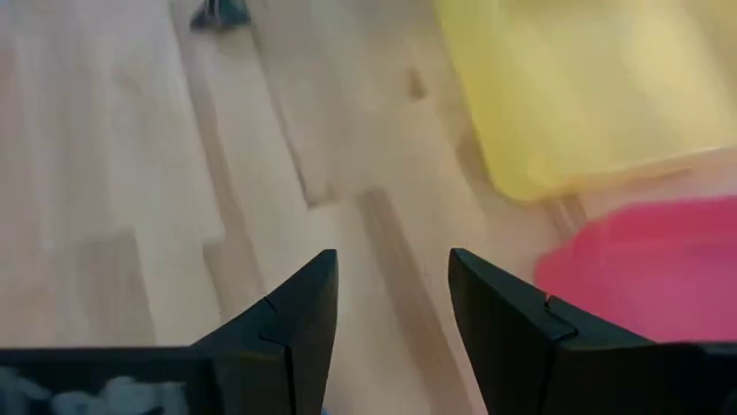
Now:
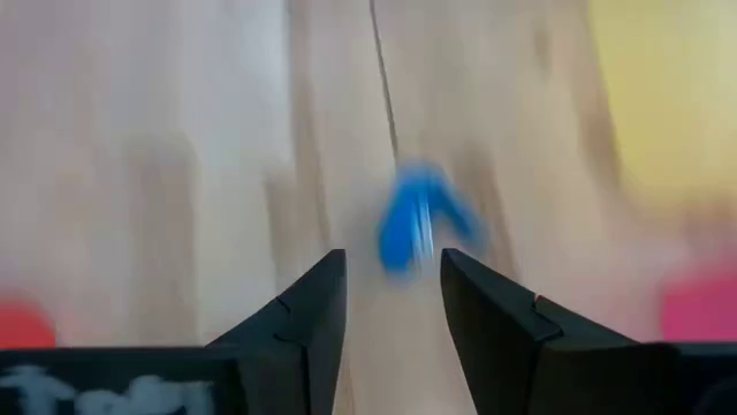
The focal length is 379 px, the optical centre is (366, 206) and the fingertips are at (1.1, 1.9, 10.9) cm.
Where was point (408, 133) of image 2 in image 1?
[316, 182]
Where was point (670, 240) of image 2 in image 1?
[537, 231]
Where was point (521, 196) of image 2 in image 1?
[417, 221]
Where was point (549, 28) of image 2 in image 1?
[417, 66]
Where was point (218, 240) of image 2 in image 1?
[168, 303]
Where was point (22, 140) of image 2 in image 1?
out of view
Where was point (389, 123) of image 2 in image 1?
[299, 178]
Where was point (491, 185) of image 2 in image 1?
[392, 217]
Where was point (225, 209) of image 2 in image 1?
[169, 276]
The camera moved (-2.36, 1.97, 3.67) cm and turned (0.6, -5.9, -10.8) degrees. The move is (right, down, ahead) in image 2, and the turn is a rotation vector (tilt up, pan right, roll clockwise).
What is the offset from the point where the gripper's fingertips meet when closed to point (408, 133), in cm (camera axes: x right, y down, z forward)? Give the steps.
Same point in image 1: (316, 182)
Lens distortion: small
Without the rotation = (316, 182) rotated by (-0.6, 5.9, 10.8) degrees = (360, 181)
Shift in x = 360 - 408 = -48 px
Pixels from centre = 360 - 366 = -6 px
Depth = (focal length * move right - pixels from centre * move ahead) / shift = (379 * (-2.36) - (-6) * 3.67) / (-48) = (-894.44 - (-22.02)) / (-48) = -872.42 / (-48) = 18.2 cm
Right of the camera = (x - centre x) * depth / focal length = (408 - 366) * 18.2 / 379 = 2.0 cm
Down from the camera = (y - centre y) * depth / focal length = (133 - 206) * 18.2 / 379 = -3.5 cm
Offset = (right, down, depth) - fingertips = (2.0, -3.5, 18.2) - (1.1, 1.9, 10.9) = (0.9, -5.4, 7.3) cm
Would closing now pinch that exact spot? no
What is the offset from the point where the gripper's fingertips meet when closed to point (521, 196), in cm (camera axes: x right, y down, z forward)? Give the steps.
Same point in image 1: (417, 221)
Lens distortion: small
Without the rotation = (417, 221) rotated by (-0.6, 5.9, 10.8) degrees = (453, 238)
Shift in x = 453 - 521 = -68 px
Pixels from centre = 453 - 366 = 87 px
Depth = (focal length * move right - pixels from centre * move ahead) / shift = (379 * (-2.36) - 87 * 3.67) / (-68) = (-894.44 - 319.29) / (-68) = -1213.73 / (-68) = 17.8 cm
Right of the camera = (x - centre x) * depth / focal length = (521 - 366) * 17.8 / 379 = 7.3 cm
Down from the camera = (y - centre y) * depth / focal length = (196 - 206) * 17.8 / 379 = -0.5 cm
Offset = (right, down, depth) - fingertips = (7.3, -0.5, 17.8) - (1.1, 1.9, 10.9) = (6.2, -2.4, 6.9) cm
Would closing now pinch that exact spot? no
